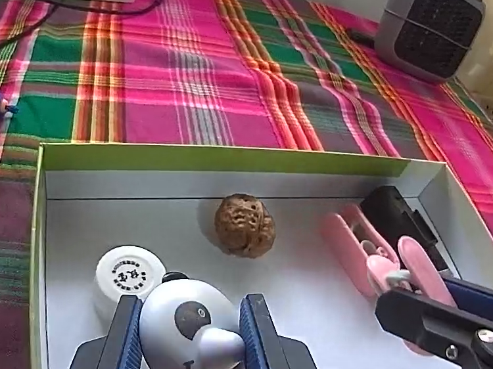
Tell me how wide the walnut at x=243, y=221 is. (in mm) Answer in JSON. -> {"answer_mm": 26}
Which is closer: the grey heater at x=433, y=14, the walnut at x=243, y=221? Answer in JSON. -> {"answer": "walnut"}
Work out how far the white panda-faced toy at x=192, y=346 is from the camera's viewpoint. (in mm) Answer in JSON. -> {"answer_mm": 104}
